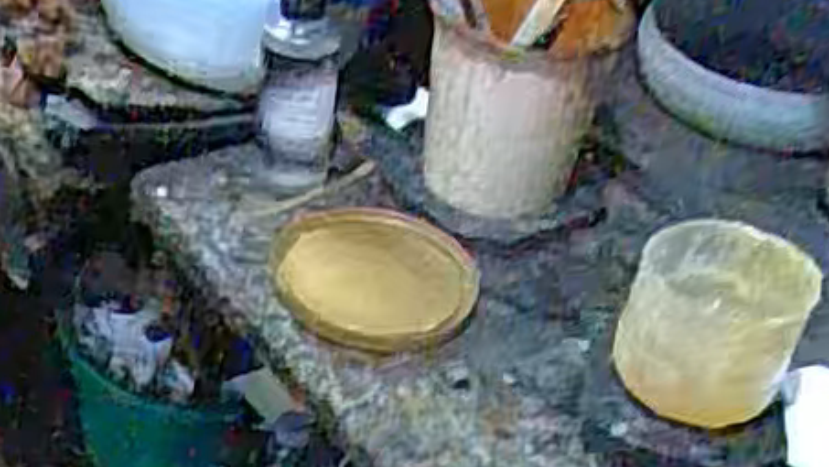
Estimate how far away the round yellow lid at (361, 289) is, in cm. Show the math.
Endpoints: (270, 277), (480, 277)
Real span ≈ 10.0 cm
Span in the image = 480 − 270 = 210 px
Focal length ≈ 1220 px
Depth = focal length × real span / span in the image = 1220 × 10.0 / 210 = 58.1 cm
